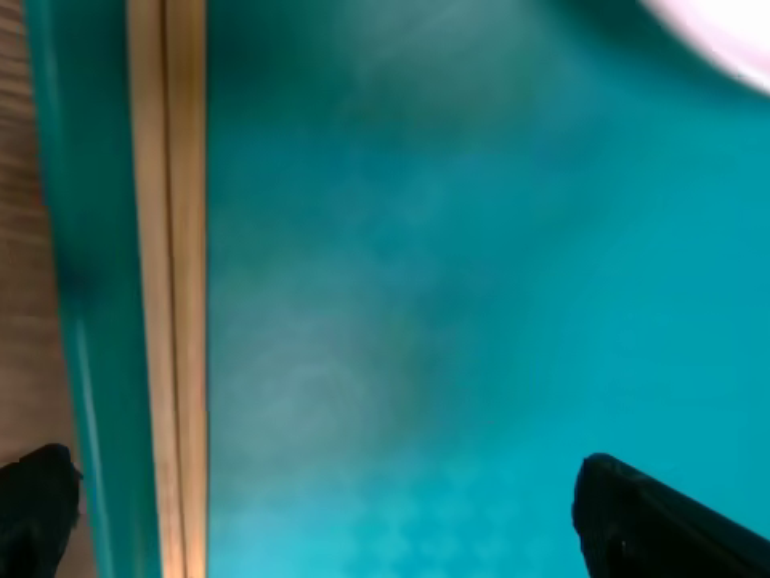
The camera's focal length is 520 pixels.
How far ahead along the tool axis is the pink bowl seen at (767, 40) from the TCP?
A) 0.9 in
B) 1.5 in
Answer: B
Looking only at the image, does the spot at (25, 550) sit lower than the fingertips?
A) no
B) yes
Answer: B
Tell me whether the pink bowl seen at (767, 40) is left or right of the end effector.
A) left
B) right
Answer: B
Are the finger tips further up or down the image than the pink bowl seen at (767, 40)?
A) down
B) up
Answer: A
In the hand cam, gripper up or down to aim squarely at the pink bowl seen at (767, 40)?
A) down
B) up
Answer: B
